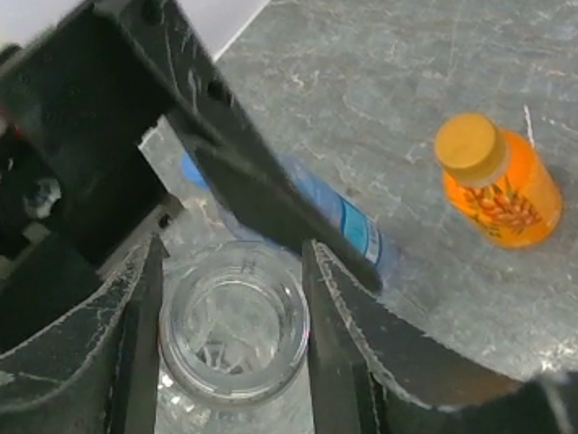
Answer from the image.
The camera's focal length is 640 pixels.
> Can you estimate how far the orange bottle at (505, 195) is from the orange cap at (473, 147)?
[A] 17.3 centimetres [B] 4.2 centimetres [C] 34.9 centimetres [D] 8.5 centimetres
B
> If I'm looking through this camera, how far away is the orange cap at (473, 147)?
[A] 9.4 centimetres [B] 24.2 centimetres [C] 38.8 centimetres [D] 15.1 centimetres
C
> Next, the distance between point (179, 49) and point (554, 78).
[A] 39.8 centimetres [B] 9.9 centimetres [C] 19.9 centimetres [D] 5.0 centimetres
A
